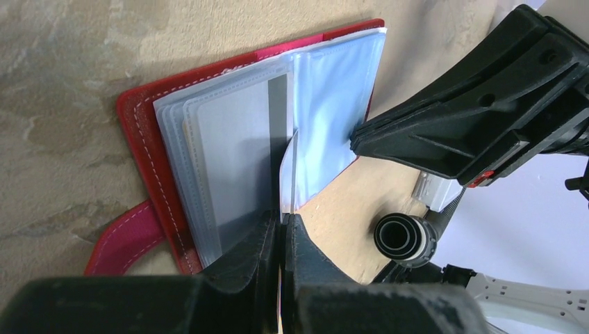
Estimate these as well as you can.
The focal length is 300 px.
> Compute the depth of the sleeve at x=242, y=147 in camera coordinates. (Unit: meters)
0.13
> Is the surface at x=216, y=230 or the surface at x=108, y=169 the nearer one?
surface at x=108, y=169
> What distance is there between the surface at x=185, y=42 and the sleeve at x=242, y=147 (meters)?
0.05
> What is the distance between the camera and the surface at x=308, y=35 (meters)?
0.15
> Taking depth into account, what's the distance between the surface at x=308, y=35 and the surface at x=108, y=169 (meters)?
0.11
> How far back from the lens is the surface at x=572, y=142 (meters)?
0.20
